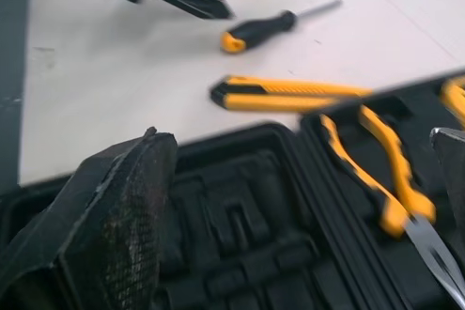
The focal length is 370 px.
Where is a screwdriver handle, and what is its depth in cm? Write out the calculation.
Location: (249, 34)
Endpoints: (254, 20), (263, 41)
Size in pixels = sqrt((263 - 254)^2 + (41 - 20)^2) = 23 px
Physical size ≈ 2.2 cm
Distance = focal length * physical size / size in pixels = 370 * 2.2 / 23 = 35.4 cm
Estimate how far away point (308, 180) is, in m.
0.23
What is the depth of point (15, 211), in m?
0.21
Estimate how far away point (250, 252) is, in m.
0.21
